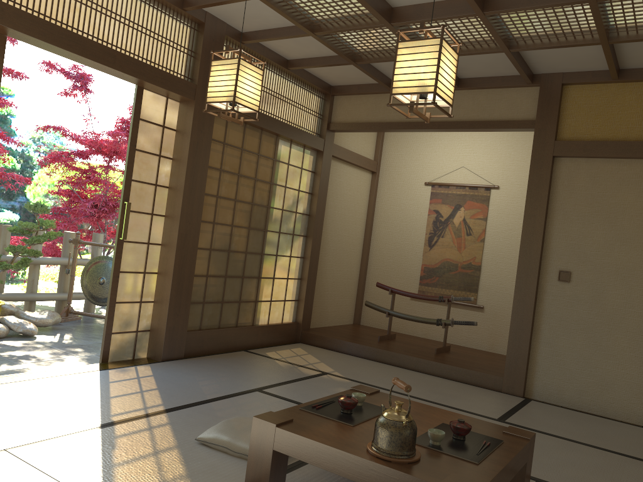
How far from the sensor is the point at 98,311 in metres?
8.00

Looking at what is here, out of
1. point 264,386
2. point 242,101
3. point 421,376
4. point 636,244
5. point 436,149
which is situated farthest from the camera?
point 436,149

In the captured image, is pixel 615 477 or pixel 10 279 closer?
pixel 615 477

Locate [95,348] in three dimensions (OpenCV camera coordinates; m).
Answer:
(-2.15, 1.03, 5.31)

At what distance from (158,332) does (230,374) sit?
75 cm

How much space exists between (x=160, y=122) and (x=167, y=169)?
40 cm

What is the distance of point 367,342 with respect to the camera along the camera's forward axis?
618 centimetres

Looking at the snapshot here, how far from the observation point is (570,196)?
505 cm

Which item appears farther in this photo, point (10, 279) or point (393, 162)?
point (10, 279)

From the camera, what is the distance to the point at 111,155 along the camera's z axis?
26.8 feet

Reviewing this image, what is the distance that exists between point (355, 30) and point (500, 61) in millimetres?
1429

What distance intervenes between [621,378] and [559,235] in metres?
1.32

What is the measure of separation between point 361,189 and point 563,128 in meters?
2.88

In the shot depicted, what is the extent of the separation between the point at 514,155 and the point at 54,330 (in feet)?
18.2

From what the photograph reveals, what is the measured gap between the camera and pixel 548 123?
5.12 m

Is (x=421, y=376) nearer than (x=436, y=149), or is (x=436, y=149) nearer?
(x=421, y=376)

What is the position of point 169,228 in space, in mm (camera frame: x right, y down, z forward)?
(-1299, -105, 4770)

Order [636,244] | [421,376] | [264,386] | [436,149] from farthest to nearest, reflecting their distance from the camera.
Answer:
[436,149] → [421,376] → [636,244] → [264,386]

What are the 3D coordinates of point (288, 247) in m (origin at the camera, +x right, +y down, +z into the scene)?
(-0.37, 0.07, 6.21)

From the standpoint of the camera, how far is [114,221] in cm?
1082

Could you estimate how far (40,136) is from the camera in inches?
390

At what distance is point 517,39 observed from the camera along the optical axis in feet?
14.5

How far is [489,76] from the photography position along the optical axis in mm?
5447
